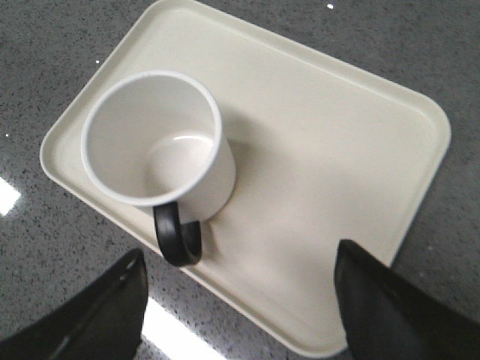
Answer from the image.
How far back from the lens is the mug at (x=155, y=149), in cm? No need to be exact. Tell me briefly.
Looks like 30 centimeters.
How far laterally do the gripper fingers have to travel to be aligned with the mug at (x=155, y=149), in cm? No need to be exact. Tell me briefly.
That's 7 centimeters left.
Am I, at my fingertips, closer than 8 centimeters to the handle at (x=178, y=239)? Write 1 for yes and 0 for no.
0
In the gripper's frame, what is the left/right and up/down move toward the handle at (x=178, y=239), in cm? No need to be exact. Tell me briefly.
Shift 4 centimeters left and 5 centimeters down.
